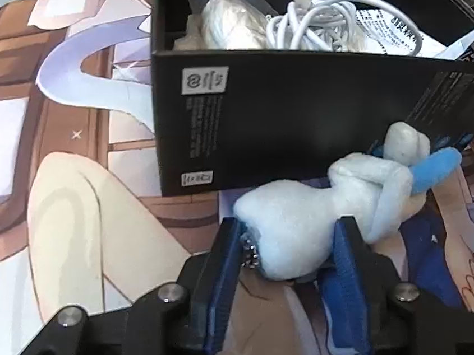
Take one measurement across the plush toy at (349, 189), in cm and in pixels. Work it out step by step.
Actual size: about 3.6 cm
Edge pixels: (336, 161), (374, 242)
Size in pixels = sqrt((374 - 336)^2 + (242 - 161)^2) = 89 px
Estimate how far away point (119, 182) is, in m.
0.136
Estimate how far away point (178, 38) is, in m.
0.166
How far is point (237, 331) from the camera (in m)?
0.111
